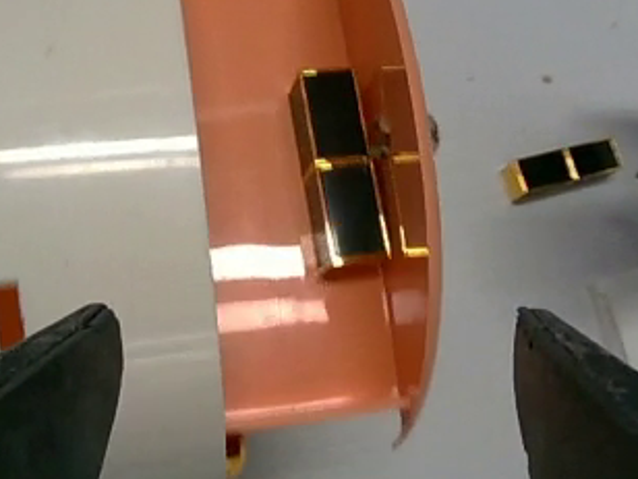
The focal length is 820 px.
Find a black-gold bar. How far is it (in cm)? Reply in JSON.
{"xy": [539, 175], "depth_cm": 51.6}
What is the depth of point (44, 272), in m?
0.221
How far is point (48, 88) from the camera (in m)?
0.225
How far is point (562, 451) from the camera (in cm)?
11.6
